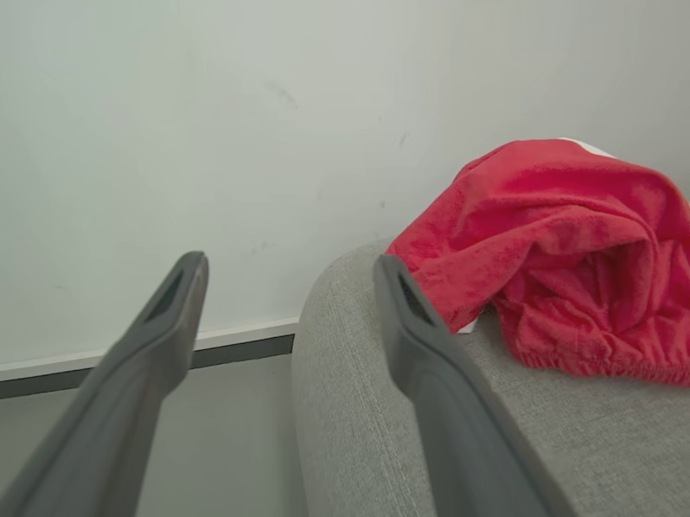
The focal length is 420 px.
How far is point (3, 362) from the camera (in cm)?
65.1
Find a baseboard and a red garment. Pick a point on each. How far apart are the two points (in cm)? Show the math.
Baseboard: at (214, 338), depth ≈ 67.2 cm
Red garment: at (560, 234), depth ≈ 19.2 cm
Offset across the image ≈ 29.8 cm
Depth offset = 67.2 − 19.2 = 48.0 cm
Distance = √(offset across the image² + depth offset²) = √(29.8² + 48.0²) = 56.5 cm
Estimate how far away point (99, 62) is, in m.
0.480
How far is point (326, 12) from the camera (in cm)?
48.7
